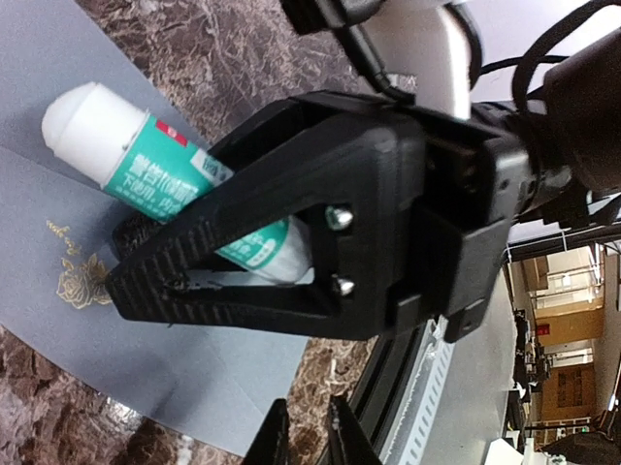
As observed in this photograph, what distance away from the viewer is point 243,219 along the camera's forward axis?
7.5 centimetres

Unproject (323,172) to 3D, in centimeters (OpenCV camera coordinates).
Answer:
(0.5, -1.3, 7.1)

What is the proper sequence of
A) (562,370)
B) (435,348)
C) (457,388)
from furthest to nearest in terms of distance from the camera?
(562,370) → (457,388) → (435,348)

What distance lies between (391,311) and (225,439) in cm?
8.9

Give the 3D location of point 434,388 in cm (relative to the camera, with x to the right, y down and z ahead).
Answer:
(11.9, 14.0, 26.3)

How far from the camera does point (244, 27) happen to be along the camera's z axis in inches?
7.16

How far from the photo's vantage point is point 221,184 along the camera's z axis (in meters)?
0.080

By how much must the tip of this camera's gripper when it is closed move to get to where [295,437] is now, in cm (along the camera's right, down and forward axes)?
(-0.6, 4.8, 5.2)

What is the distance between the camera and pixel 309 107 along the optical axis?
10.4cm

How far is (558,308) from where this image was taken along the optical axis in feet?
12.845

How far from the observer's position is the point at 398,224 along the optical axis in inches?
3.19

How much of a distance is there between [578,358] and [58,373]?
596.8 centimetres

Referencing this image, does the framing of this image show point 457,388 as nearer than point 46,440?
No

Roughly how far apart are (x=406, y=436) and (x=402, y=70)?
0.244 m

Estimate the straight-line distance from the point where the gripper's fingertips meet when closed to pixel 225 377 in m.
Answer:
0.048

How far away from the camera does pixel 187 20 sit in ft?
0.487

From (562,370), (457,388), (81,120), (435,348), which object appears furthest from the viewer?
(562,370)

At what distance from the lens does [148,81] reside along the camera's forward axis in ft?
0.415

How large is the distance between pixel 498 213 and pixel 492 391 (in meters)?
0.519

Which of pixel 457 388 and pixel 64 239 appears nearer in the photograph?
pixel 64 239

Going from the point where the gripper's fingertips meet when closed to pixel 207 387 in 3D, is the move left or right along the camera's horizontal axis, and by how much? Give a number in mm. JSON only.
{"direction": "left", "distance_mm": 40}

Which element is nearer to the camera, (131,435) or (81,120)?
(81,120)

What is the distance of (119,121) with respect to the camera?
6.6 cm

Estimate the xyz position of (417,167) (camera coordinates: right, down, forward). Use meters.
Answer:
(0.028, -0.016, 0.075)

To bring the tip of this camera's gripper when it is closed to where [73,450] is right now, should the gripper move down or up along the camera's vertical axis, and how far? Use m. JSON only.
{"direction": "down", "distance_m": 0.017}

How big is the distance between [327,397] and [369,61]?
162 mm

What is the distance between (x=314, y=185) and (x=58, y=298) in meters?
0.087
